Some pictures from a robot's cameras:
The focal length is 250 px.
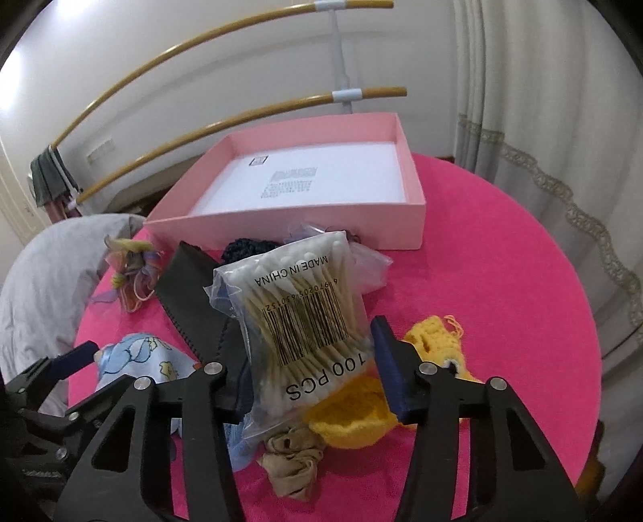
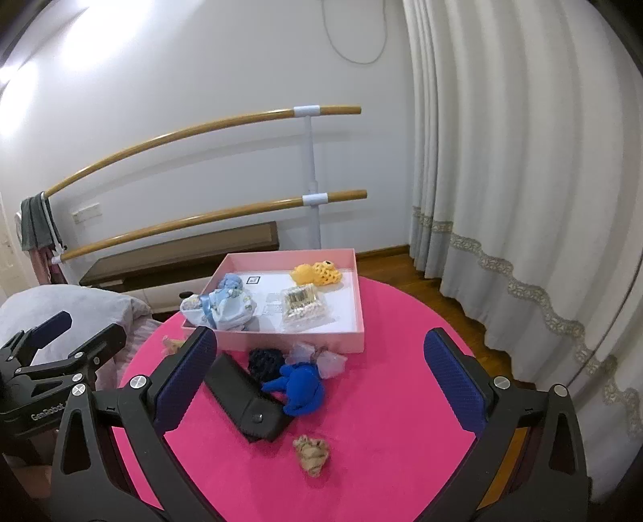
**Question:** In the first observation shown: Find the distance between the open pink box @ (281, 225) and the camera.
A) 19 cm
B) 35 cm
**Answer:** A)

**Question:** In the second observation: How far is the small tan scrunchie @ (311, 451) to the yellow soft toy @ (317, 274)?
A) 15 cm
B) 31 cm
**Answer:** B)

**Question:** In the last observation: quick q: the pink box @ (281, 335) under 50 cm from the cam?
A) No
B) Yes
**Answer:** B)

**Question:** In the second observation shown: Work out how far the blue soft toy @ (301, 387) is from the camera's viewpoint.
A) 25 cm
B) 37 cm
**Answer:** A)

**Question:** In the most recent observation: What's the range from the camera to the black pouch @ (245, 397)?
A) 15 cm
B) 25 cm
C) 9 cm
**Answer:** B)

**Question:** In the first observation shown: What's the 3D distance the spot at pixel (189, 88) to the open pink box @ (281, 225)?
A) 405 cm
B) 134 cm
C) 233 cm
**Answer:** B)

